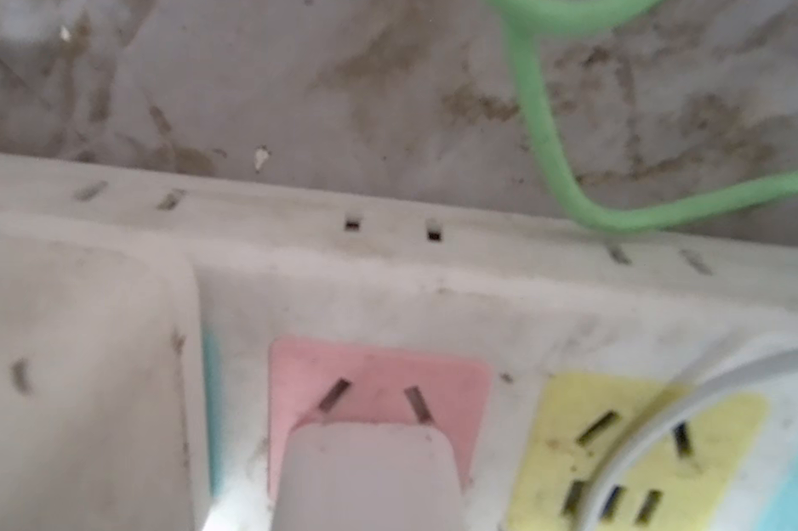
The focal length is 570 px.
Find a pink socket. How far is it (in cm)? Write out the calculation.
Pixel: (379, 384)
Edge pixels: (269, 418), (482, 420)
Span in the image = sqrt((482 - 269)**2 + (420 - 418)**2) = 213 px
Physical span ~ 3.4 cm
Distance from the camera = focal length * physical span / span in the image = 570 * 3.4 / 213 = 9.1 cm
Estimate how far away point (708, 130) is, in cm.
9.6
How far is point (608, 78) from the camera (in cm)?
9.4
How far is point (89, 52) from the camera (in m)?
0.096
